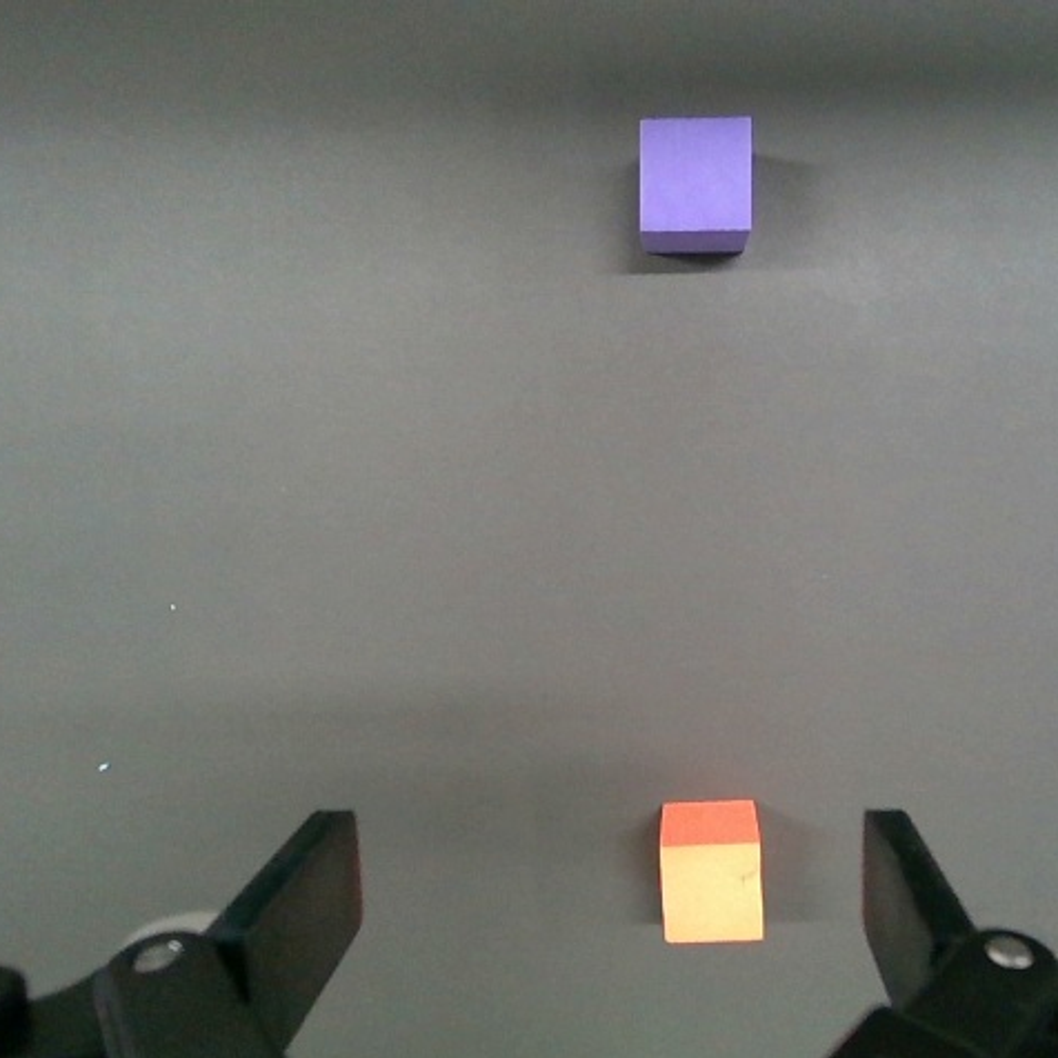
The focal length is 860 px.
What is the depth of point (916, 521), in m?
0.55
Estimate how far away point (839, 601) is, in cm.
55.3
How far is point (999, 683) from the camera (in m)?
0.56
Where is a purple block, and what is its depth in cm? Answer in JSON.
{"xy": [696, 161], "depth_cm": 46.9}
